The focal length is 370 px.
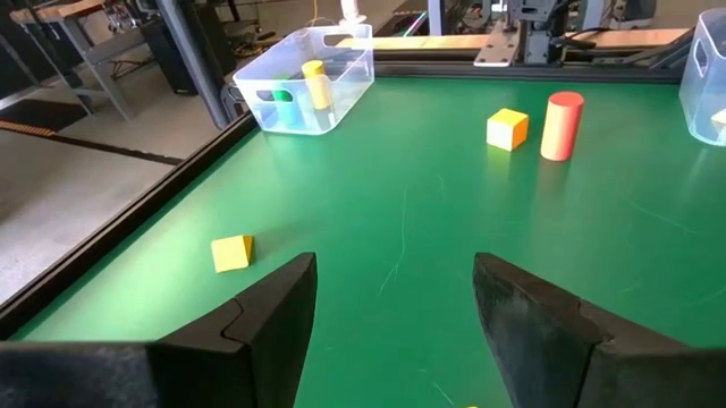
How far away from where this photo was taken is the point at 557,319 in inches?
2.67

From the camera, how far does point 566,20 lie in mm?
462

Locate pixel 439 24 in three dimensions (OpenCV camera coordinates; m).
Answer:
(0.304, -0.752, 1.503)

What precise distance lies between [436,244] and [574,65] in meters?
0.338

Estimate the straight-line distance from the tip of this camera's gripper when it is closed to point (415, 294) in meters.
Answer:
0.180

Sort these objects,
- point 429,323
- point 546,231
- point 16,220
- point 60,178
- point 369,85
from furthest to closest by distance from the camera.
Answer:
point 60,178 > point 16,220 > point 369,85 > point 546,231 > point 429,323

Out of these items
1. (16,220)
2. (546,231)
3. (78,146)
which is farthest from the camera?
(78,146)

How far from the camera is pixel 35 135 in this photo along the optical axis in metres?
3.075

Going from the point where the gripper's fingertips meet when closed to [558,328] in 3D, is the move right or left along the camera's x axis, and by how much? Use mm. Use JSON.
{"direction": "right", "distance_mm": 25}

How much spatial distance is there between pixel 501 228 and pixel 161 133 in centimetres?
286.3

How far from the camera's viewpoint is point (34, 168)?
8.431 feet

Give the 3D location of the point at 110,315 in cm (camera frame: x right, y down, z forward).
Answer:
(-22.5, 9.6, 32.1)

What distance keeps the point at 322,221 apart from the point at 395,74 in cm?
33.0

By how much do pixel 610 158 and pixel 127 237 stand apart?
0.507 meters

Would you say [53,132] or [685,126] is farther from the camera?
[53,132]

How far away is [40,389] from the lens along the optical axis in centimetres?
3.6

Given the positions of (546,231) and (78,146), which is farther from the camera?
(78,146)

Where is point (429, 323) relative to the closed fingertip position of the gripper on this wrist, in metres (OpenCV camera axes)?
(0.035, 0.063, 0.151)

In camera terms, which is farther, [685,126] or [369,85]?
[369,85]

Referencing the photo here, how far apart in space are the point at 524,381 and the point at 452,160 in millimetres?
335

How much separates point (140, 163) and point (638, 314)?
2.682 metres

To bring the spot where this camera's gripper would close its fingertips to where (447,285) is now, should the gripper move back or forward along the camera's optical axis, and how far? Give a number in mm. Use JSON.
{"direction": "forward", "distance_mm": 172}

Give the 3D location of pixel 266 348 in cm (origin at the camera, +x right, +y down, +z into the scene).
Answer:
(-1.8, 2.5, 6.6)

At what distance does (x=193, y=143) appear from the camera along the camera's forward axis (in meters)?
2.414

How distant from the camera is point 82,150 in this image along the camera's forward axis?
2654mm

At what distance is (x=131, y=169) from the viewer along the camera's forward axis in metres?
2.300

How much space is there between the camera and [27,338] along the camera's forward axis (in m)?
0.319
